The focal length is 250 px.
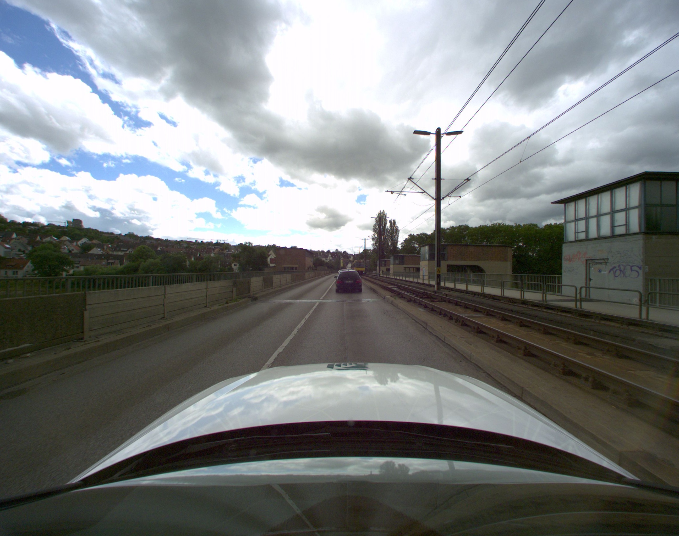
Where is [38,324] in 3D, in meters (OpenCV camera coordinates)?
(-4.91, 0.92, 4.08)

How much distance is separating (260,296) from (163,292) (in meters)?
6.60

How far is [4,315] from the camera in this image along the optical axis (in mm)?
3680

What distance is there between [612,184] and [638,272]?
13.5 ft

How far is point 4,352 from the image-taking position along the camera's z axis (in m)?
3.67

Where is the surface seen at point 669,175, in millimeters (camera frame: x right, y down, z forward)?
(13519, -3724, 10544)

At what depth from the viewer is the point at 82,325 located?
4.77 m

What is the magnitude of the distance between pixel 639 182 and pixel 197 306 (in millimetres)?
18390

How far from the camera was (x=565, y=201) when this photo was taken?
14.5 meters

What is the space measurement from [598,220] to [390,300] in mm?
11345

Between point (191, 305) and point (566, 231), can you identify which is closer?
point (191, 305)

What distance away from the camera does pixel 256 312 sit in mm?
8879

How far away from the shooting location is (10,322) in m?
3.75

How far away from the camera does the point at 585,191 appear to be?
12.9 meters

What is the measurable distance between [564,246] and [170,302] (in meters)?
19.1

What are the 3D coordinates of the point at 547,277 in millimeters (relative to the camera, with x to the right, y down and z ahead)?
(12570, 650, 15727)

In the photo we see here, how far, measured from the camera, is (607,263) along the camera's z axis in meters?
12.2

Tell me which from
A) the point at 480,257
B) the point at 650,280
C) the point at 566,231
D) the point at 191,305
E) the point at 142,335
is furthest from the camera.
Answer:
the point at 480,257

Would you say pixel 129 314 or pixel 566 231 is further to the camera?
pixel 566 231

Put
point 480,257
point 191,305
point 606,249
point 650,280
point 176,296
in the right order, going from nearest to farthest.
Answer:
1. point 176,296
2. point 191,305
3. point 650,280
4. point 606,249
5. point 480,257

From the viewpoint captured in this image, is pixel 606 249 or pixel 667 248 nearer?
pixel 667 248

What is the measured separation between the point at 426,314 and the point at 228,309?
6.92m

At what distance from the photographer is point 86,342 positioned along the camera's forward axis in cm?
445
